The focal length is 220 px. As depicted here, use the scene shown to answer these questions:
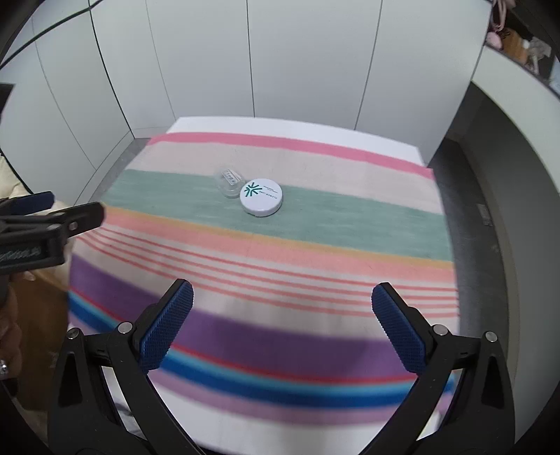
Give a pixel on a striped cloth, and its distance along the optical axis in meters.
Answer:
(266,266), 0.248 meters

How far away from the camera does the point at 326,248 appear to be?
0.261 meters

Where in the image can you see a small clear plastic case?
(229, 183)

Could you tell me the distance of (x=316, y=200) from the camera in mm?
300

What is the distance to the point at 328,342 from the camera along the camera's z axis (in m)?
0.202

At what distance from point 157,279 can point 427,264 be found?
1.185ft

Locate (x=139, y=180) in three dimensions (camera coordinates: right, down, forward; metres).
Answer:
(-0.254, -0.073, 0.324)

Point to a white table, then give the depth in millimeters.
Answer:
(287, 128), 394 millimeters

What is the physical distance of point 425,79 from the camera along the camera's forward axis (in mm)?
567

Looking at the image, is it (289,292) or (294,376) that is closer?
(294,376)

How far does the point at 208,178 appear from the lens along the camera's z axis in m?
0.321

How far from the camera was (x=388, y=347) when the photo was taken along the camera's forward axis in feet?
0.633

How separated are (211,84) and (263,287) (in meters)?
0.949

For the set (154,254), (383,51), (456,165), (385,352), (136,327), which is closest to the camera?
(136,327)

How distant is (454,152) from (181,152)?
1.682 m

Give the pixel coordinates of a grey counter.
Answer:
(518, 116)

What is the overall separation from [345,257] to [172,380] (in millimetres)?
257

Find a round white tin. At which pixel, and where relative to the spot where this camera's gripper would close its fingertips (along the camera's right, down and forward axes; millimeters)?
(261,197), offset (-26, -67, 153)

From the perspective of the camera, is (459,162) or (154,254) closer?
(154,254)

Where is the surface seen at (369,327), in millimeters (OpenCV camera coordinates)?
(100, 121, 208)

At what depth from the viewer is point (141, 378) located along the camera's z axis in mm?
42

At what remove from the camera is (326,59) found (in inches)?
25.07
